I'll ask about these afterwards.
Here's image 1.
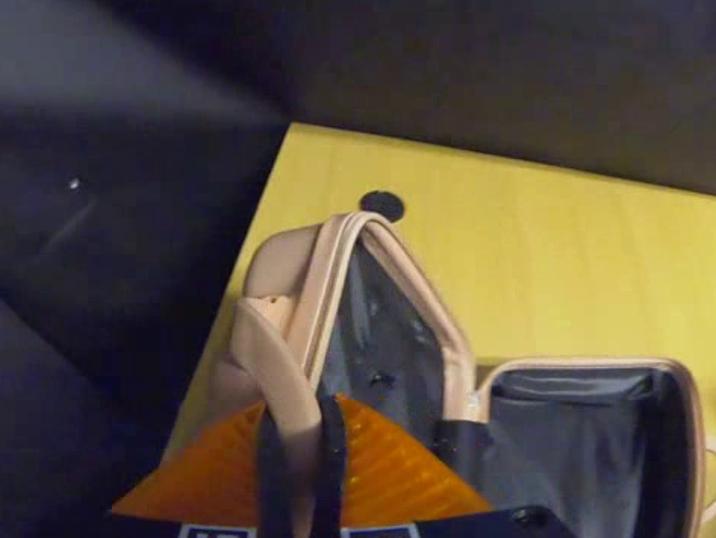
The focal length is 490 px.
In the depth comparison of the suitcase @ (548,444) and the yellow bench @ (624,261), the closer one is the suitcase.
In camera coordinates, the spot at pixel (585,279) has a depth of 21.3 inches.
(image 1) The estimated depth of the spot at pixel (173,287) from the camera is 29.8 inches.
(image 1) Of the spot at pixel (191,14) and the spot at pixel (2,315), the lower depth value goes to the spot at pixel (191,14).
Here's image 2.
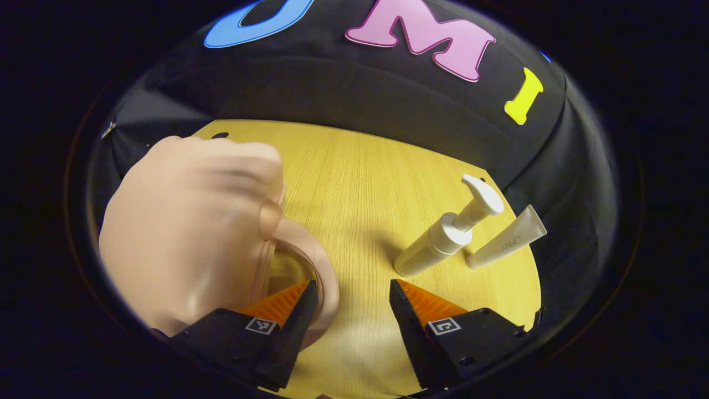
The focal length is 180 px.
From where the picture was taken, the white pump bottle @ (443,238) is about 6.6 inches away.
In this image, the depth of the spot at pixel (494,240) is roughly 9.7 inches.
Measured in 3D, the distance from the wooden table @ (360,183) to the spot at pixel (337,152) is 4.7 inches.
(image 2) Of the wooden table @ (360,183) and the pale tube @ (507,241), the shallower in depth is the pale tube.
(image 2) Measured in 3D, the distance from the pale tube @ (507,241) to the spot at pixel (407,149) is 16.1 inches.
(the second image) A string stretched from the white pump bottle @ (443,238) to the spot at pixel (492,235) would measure 13.2 inches.
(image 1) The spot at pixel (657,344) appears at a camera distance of 19.5 inches.
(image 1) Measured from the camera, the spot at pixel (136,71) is 17.7 inches away.
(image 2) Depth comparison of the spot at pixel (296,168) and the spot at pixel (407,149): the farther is the spot at pixel (407,149).
